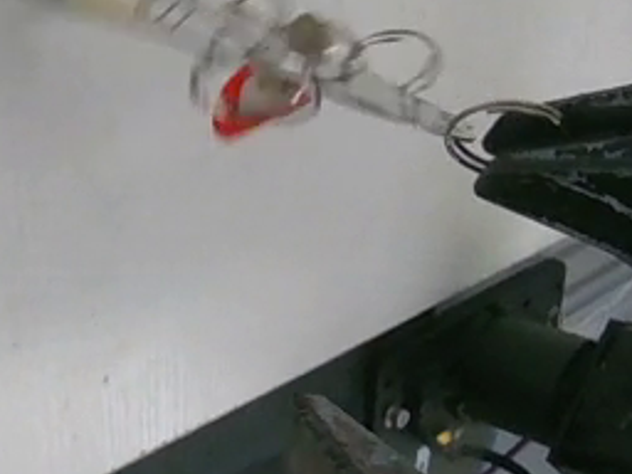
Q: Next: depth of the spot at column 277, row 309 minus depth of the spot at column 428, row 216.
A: -8.0cm.
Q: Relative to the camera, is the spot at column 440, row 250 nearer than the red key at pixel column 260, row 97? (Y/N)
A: N.
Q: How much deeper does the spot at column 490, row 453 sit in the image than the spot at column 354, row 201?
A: 15.1cm.
